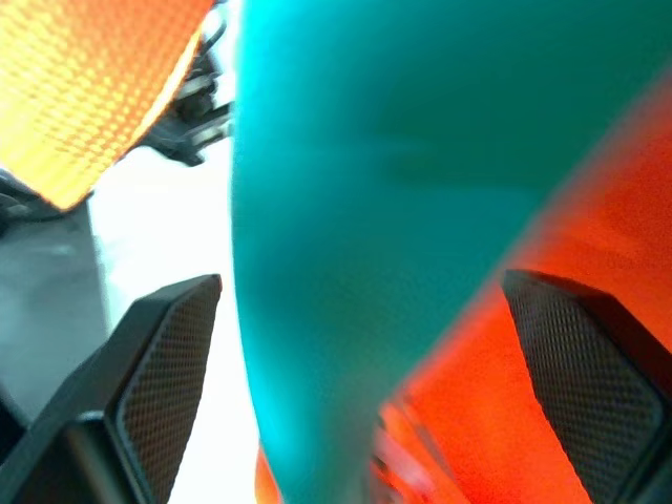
How much distance lies between pixel (513,294) and pixel (294,19), point to point?
Options: 38cm | 17cm | 8cm
Answer:
8cm
Work out how far pixel (160,309) is from the camera's viewpoint.
Options: 7cm | 5cm
Answer:
7cm
What's the as-the-crow-flies distance from pixel (196,316) to pixel (549,337)?
Options: 4cm | 7cm
Answer:
7cm
Find the real distance, not the image one, between pixel (160,309) and pixel (586,380).
Options: 4cm | 8cm | 3cm
Answer:
8cm
